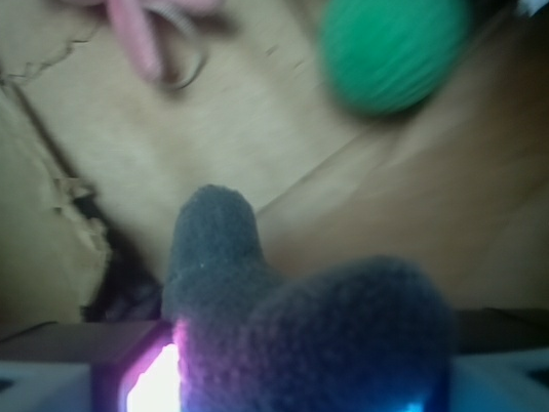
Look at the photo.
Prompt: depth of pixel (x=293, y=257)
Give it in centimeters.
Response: 13.3 centimeters

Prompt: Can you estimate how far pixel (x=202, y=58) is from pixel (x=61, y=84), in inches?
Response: 2.2 inches

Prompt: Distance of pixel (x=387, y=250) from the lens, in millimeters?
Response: 135 millimeters

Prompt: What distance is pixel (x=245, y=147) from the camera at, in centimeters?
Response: 12.7 centimeters

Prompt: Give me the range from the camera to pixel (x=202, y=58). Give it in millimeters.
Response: 127 millimeters

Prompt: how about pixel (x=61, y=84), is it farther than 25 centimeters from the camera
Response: No

